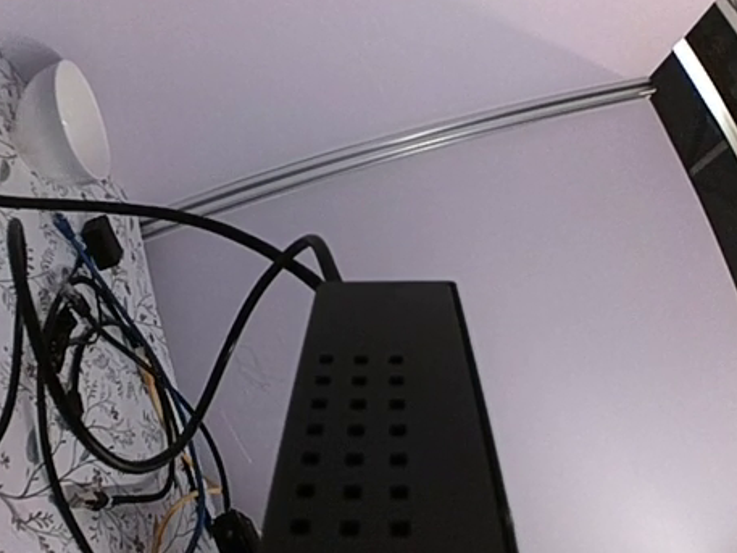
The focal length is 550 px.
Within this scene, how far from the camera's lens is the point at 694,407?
785 millimetres

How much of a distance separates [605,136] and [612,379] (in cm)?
43.7

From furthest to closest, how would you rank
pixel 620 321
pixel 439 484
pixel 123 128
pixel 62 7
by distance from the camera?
pixel 620 321 → pixel 123 128 → pixel 62 7 → pixel 439 484

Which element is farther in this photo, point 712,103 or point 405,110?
point 712,103

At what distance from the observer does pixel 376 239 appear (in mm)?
840

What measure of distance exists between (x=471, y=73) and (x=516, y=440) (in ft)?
1.773

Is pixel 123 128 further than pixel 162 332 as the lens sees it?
No

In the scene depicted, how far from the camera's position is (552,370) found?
31.31 inches

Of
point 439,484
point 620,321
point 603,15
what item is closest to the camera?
point 439,484

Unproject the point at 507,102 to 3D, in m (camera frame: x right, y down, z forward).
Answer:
(0.229, -0.291, 0.864)

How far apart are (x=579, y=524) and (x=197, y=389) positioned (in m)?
0.607

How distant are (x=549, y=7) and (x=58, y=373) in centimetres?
68.7

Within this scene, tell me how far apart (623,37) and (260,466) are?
853 millimetres

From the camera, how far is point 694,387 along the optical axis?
79.4cm

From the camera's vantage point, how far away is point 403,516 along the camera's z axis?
5.7 cm

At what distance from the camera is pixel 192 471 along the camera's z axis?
623mm

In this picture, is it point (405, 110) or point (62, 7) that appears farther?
point (405, 110)

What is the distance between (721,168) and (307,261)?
88.63 inches

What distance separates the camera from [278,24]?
1.753 feet

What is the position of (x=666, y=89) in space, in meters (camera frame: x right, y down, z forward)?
(1.468, -0.937, 2.342)

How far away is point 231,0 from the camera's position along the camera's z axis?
477 mm

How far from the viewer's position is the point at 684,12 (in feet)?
2.301

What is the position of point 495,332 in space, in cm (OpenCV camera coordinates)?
(19.1, 8.4, 80.8)
